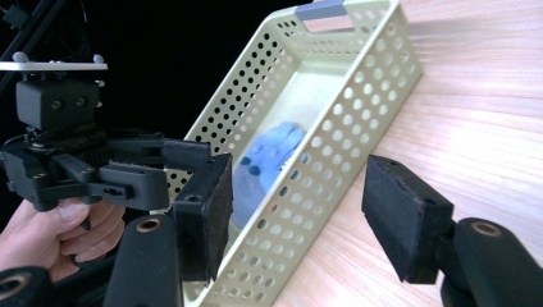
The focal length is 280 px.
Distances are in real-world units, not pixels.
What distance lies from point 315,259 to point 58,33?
2.794 feet

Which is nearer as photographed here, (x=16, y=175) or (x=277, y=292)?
(x=16, y=175)

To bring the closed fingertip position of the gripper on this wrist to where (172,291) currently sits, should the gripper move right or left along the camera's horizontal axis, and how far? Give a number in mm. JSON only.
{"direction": "left", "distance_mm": 26}

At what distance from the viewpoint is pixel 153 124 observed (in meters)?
0.879

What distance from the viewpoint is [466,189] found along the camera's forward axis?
0.191 meters

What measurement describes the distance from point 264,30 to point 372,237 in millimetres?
290

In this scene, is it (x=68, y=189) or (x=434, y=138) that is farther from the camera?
(x=434, y=138)

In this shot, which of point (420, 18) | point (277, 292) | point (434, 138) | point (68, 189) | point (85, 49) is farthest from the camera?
point (85, 49)

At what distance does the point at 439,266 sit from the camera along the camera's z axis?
2.65 inches

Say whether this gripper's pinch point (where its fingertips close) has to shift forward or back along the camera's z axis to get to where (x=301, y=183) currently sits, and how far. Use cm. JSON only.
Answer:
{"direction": "forward", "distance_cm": 10.7}

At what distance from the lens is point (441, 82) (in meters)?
0.243

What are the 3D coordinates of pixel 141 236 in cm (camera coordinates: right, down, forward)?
(-2.9, 1.9, 6.2)

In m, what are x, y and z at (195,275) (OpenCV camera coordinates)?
(-0.020, 0.032, 0.073)

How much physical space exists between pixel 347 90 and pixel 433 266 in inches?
6.70

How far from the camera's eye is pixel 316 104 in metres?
0.345

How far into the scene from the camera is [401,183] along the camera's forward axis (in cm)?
7.7

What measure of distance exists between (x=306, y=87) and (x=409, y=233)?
32.3 centimetres

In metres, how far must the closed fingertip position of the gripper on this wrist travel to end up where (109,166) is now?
0.118

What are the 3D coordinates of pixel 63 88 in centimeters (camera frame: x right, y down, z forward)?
(-15.7, -4.9, 20.8)

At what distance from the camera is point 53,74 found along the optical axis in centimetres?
21.1

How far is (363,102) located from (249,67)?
199 millimetres

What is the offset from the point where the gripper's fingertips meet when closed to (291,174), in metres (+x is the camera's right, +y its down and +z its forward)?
(0.007, 0.010, 0.104)

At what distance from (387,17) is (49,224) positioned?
0.940 ft

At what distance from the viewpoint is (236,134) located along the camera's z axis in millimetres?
397

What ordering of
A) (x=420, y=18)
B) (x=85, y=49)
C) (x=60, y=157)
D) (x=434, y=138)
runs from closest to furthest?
(x=60, y=157), (x=434, y=138), (x=420, y=18), (x=85, y=49)

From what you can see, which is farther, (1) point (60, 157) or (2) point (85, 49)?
(2) point (85, 49)

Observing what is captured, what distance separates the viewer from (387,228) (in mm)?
84
